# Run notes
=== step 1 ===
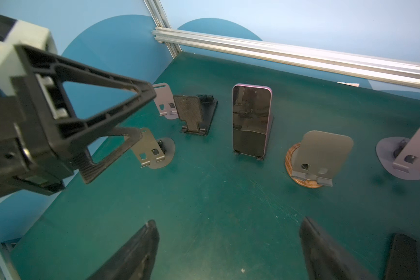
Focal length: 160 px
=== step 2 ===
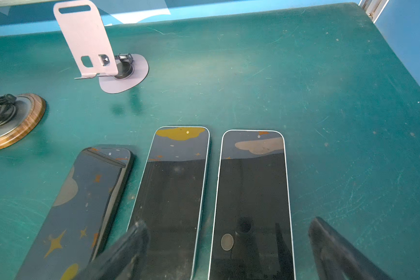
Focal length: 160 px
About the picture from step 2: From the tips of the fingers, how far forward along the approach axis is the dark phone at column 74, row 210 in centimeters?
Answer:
6.4 cm
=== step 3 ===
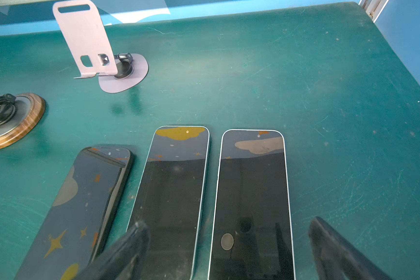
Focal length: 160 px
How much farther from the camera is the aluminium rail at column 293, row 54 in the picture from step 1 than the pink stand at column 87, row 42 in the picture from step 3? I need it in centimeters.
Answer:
18.1 cm
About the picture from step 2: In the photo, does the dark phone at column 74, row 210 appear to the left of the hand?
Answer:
yes
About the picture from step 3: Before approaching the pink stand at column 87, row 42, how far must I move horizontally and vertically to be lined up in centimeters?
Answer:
18.0 cm left and 9.1 cm up
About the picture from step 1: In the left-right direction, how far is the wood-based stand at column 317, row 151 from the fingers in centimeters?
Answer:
15.1 cm right
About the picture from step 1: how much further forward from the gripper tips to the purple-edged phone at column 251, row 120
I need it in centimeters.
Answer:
23.7 cm
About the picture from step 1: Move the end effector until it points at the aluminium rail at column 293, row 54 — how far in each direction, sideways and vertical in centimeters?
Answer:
16.9 cm right and 7.0 cm up
